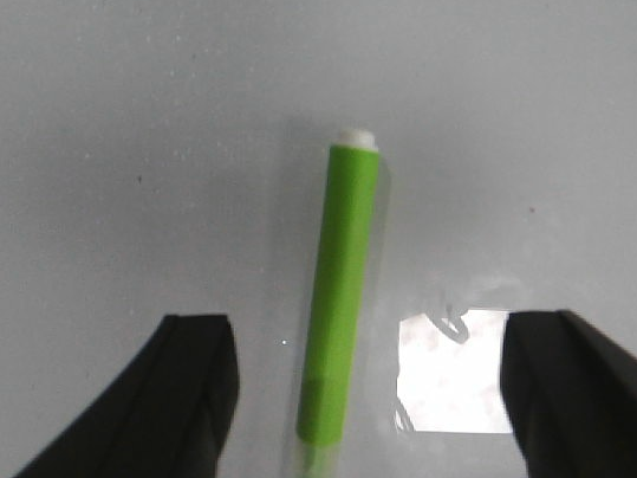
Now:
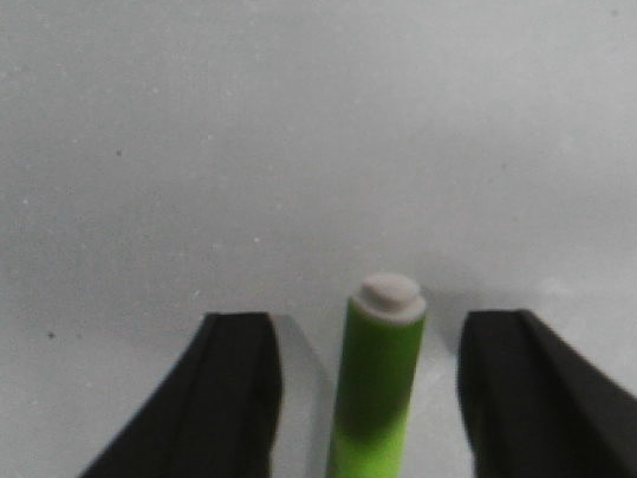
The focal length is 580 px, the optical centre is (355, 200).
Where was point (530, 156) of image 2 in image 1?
[439, 66]
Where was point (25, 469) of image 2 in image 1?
[114, 276]
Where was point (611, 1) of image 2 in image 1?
out of view
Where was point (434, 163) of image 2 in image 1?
[382, 69]
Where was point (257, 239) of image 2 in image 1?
[275, 116]
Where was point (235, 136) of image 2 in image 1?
[265, 52]
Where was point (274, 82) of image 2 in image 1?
[288, 20]
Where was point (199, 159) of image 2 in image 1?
[243, 65]
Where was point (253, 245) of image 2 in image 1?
[273, 120]
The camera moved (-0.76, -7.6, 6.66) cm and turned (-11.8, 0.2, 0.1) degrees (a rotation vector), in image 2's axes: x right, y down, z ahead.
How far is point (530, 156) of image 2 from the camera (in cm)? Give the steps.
Match in image 1: (439, 66)
Lens distortion: small
Corrected for the turn = (439, 66) rotated by (11.8, -0.2, -0.1) degrees = (443, -68)
Disparity in y = -68 − 156 = -224 px
Pixels from centre = -68 − 200 = -268 px
Depth = (focal length × move down − pixels from centre × move ahead) ÷ disparity = (580 × (-7.6) − (-268) × 6.66) ÷ (-224) = (-4408 − (-1784.88)) ÷ (-224) = -2623.12 ÷ (-224) = 11.7 cm
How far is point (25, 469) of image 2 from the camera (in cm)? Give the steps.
Match in image 1: (114, 276)
Lens distortion: small
Corrected for the turn = (114, 276) rotated by (11.8, -0.2, -0.1) degrees = (113, 156)
Disparity in y = 156 − 469 = -313 px
Pixels from centre = 156 − 200 = -44 px
Depth = (focal length × move down − pixels from centre × move ahead) ÷ disparity = (580 × (-7.6) − (-44) × 6.66) ÷ (-313) = (-4408 − (-293.04)) ÷ (-313) = -4114.96 ÷ (-313) = 13.1 cm
